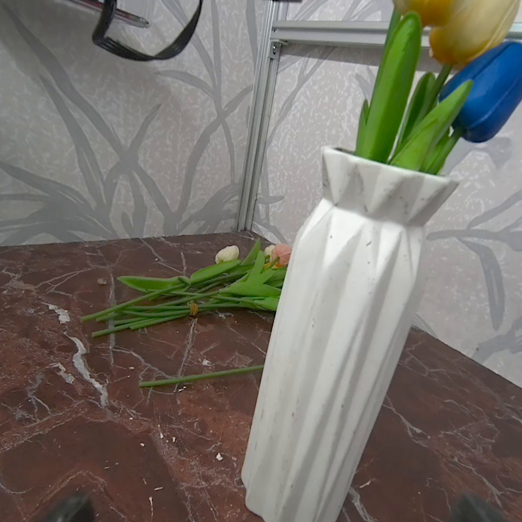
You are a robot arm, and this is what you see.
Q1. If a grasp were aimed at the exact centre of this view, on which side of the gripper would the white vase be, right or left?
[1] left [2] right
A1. [2] right

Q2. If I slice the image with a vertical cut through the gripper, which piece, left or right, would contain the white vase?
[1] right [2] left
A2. [1] right

